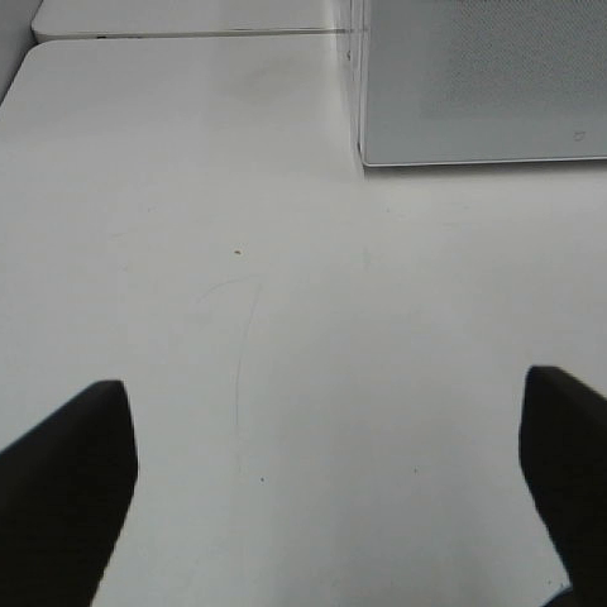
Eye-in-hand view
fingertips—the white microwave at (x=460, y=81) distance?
About 402 millimeters.

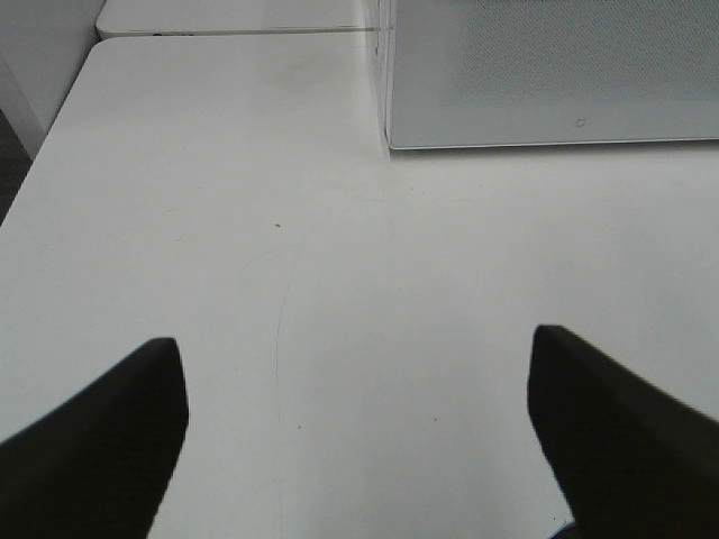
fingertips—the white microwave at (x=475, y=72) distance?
About 401 millimeters.

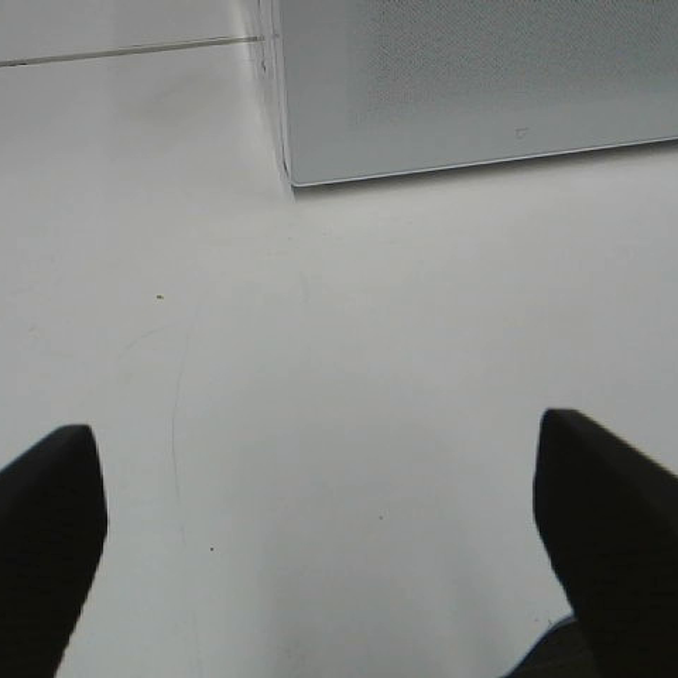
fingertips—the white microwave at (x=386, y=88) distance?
About 403 millimeters.

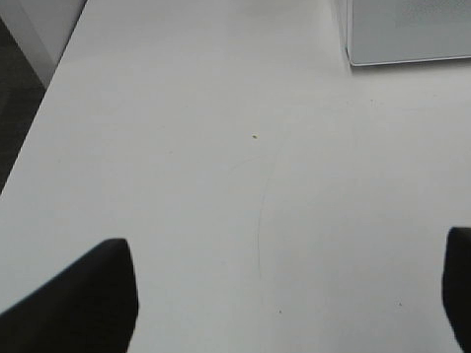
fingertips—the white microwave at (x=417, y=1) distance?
About 409 millimeters.

